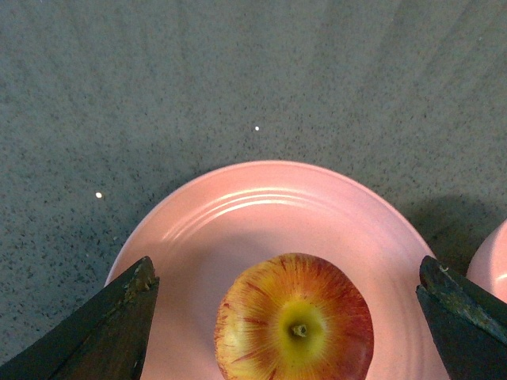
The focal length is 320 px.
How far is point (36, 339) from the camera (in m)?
0.179
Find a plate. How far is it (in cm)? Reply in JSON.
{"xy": [247, 213], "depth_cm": 21.8}
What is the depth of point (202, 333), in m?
0.182
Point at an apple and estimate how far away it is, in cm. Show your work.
Position in the image: (295, 318)
Endpoints: (217, 316), (370, 316)
Apparent size = 370 - 217 = 153 px
Real size ≈ 6.6 cm
Depth = focal length · real size / apparent size = 320 · 6.6 / 153 = 13.8 cm
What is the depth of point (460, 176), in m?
0.270
